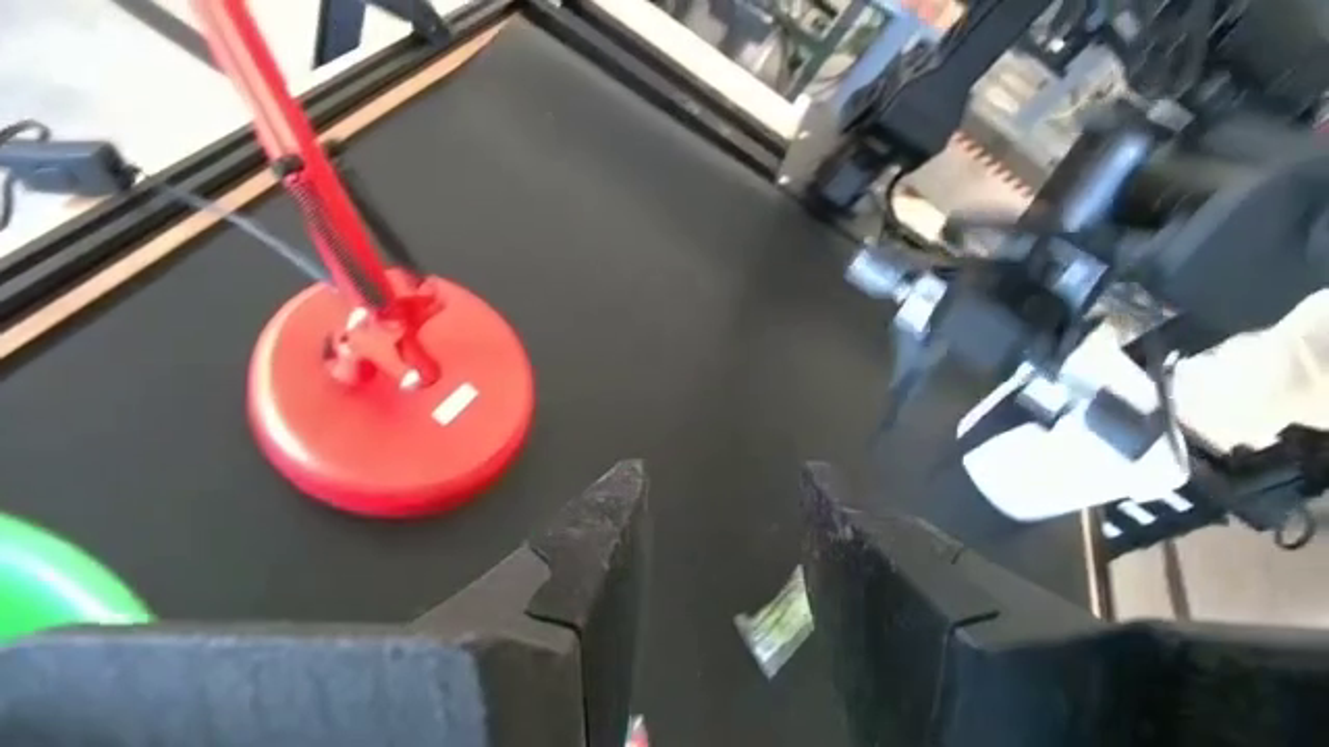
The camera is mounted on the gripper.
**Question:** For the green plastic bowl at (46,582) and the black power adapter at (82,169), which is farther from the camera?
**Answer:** The black power adapter

